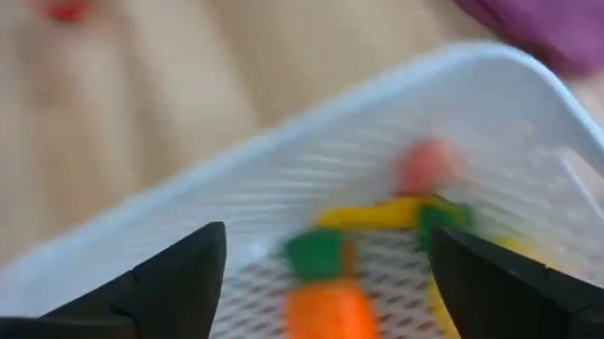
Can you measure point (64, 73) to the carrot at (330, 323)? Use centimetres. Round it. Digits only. 23
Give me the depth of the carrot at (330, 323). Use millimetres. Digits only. 158
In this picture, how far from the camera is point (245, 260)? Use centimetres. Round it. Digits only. 19
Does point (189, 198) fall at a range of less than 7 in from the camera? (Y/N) Y
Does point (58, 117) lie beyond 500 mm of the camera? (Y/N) N
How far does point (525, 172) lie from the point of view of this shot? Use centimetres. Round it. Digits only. 14
